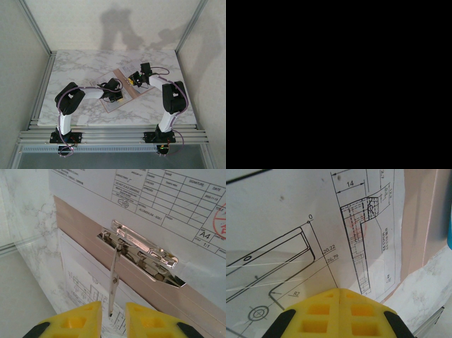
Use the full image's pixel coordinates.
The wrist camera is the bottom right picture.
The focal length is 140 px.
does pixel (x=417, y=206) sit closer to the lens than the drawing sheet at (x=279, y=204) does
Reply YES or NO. NO.
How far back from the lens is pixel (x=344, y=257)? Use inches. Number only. 3.3
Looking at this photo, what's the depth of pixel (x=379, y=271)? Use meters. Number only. 0.112
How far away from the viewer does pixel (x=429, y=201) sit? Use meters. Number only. 0.118
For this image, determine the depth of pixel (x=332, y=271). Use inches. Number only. 3.2
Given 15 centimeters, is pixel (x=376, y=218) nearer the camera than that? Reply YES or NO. YES.
